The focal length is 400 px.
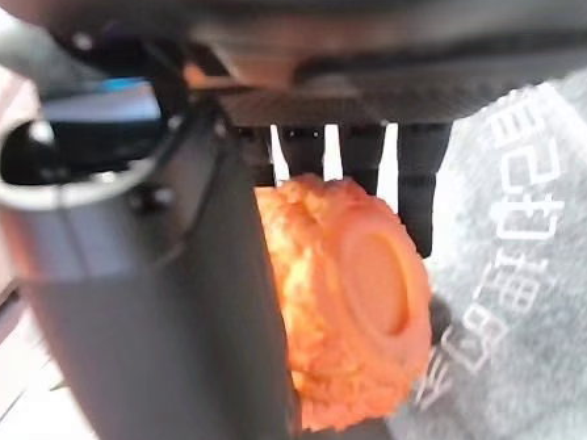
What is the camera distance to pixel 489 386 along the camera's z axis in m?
0.118

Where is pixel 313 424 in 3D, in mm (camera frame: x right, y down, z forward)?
(5, 56, 106)

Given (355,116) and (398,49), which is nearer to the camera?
(398,49)

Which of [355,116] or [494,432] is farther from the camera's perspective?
[494,432]

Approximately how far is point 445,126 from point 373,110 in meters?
0.049

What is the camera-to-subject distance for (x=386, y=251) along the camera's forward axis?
11.6cm

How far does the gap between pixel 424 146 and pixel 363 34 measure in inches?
2.95

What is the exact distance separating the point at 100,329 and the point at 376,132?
96mm

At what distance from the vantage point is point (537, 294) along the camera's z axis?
0.385 ft

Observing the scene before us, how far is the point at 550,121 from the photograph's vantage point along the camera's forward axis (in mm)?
135

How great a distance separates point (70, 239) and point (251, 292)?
22 mm

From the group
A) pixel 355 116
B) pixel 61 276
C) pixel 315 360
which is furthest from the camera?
pixel 315 360

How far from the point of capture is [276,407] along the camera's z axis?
65 millimetres

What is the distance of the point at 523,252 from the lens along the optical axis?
125 mm

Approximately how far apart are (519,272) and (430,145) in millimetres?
53

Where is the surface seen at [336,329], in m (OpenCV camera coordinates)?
(0.011, 0.028, 0.099)

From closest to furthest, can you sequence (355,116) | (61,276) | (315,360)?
(61,276) < (355,116) < (315,360)

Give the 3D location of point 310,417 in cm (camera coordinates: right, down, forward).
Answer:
(0.5, 5.3, 10.4)

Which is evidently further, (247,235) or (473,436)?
(473,436)

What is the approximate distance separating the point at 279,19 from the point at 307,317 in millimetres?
73

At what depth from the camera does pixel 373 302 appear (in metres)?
0.109

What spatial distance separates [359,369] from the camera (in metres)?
0.101

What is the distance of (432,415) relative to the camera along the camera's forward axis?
5.01 inches
